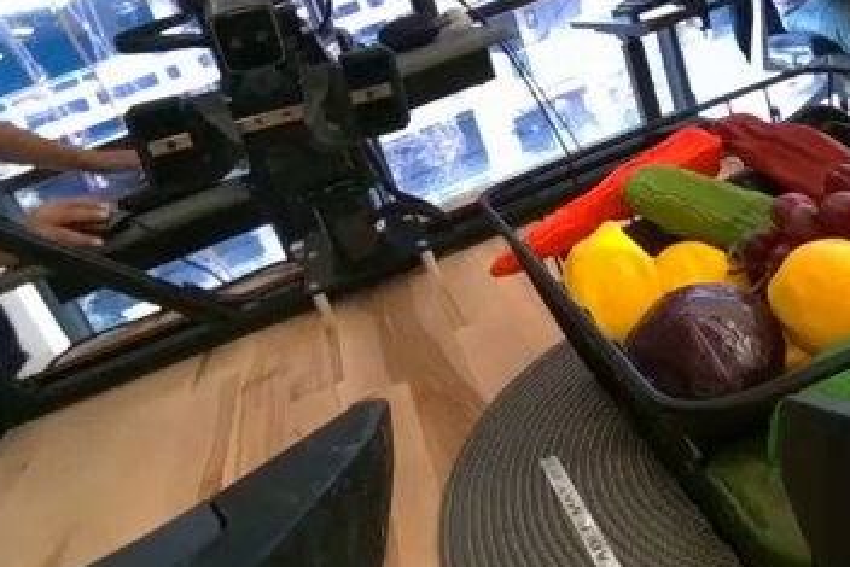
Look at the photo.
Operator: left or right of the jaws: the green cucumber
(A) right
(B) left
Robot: (A)
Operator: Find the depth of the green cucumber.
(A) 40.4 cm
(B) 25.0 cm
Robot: (A)
